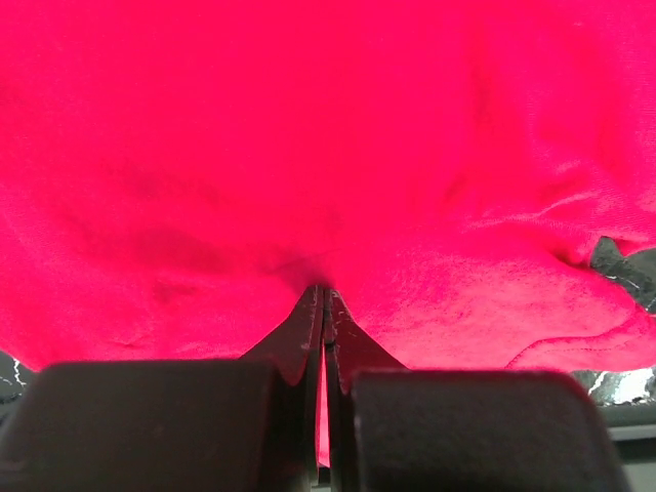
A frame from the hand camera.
[request] Compute the norm of the vector from pixel (x=546, y=336) to pixel (x=103, y=240).
[A] 63.5 cm
[B] 16.8 cm
[C] 32.7 cm
[D] 123.4 cm
[reply] B
[request] Compute the norm of the vector from pixel (x=264, y=74) to pixel (x=584, y=347).
[A] 9.6 cm
[B] 15.4 cm
[C] 6.0 cm
[reply] B
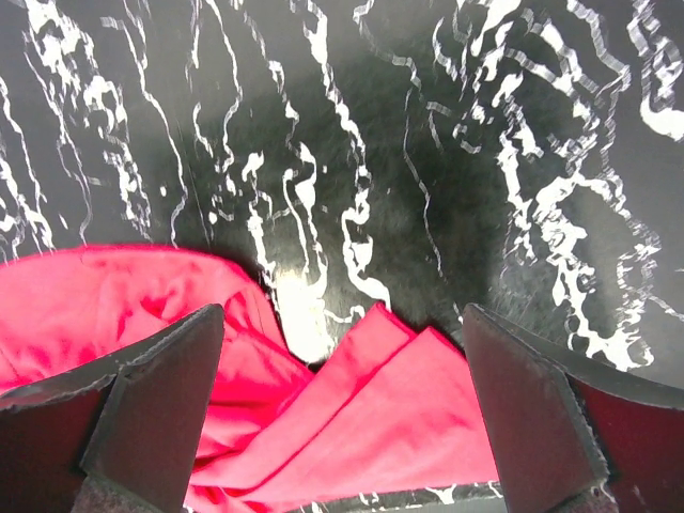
[request] Compute the norm of the vector from pixel (x=121, y=437) to pixel (x=388, y=270).
[A] 23.9 cm
[B] 11.8 cm
[C] 8.3 cm
[D] 16.8 cm
[reply] A
[request] Compute the norm of the vector from pixel (x=603, y=168) to pixel (x=583, y=333).
[A] 11.2 cm
[B] 4.2 cm
[C] 2.6 cm
[D] 6.9 cm
[reply] A
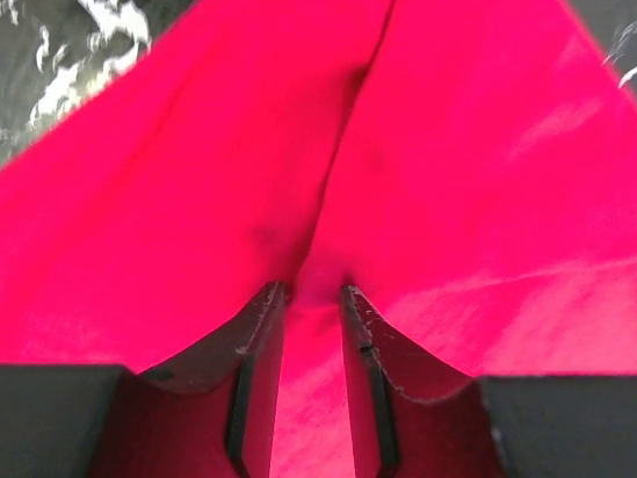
[request] Compute the norm of the vector from pixel (x=258, y=110) to pixel (x=218, y=100).
[reply] 1.2 cm
[request] Compute the norm of the vector from pixel (x=146, y=333) to pixel (x=504, y=317).
[A] 130.3 cm
[B] 60.6 cm
[C] 28.2 cm
[D] 13.1 cm
[reply] D
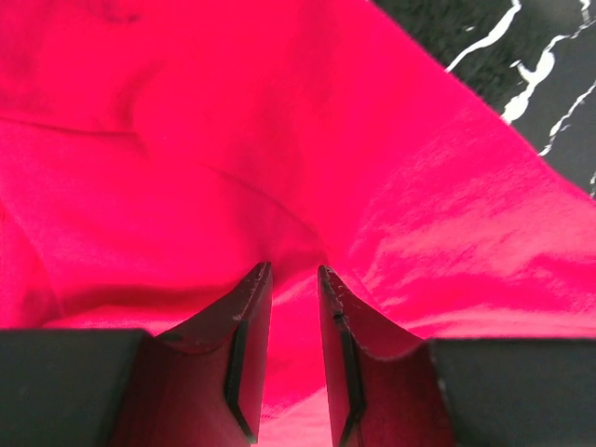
[request] Compute the norm of the vector from pixel (x=409, y=91) to pixel (x=104, y=425).
[A] 25.0 cm
[B] 12.7 cm
[reply] B
[request] Compute the norm of the vector from pixel (x=209, y=169) to pixel (x=381, y=24).
[A] 3.4 cm
[B] 1.6 cm
[C] 7.4 cm
[reply] C
